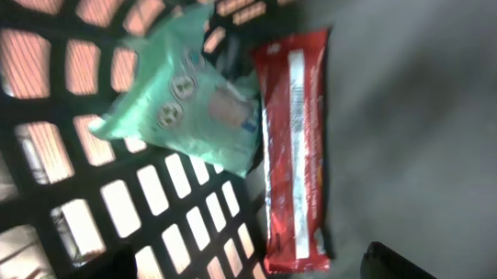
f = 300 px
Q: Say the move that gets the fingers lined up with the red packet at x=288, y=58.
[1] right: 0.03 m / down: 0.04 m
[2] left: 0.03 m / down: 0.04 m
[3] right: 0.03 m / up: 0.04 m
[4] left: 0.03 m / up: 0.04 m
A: 3
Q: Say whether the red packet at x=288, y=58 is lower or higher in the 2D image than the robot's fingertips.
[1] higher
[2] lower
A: 1
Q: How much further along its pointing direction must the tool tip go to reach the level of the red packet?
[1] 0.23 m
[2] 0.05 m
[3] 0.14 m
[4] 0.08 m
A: 3
